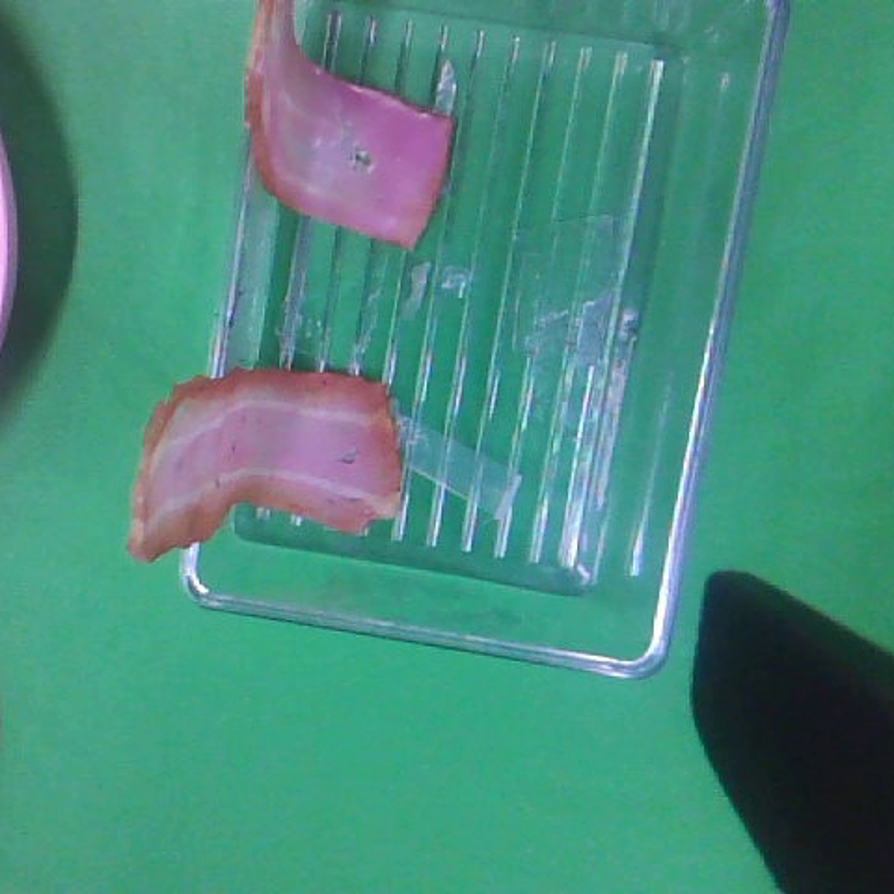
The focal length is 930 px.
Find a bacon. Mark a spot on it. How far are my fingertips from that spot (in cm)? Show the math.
Where the fingertips would meet: at (326, 653), depth ≈ 12.0 cm
Bacon: at (352, 157), depth ≈ 28.4 cm
Ahead = object depth - fingertip depth = 28.4 - 12.0 = 16.4 cm
Right of the fingertips ≈ 0.8 cm
Down from the fingertips ≈ -10.9 cm
Straight-line distance = √(ahead² + right² + down²) = √(16.4² + 0.8² + (-10.9)²) = 19.7 cm
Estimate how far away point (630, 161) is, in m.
0.288
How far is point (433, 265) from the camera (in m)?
0.291
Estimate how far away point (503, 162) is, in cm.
28.9
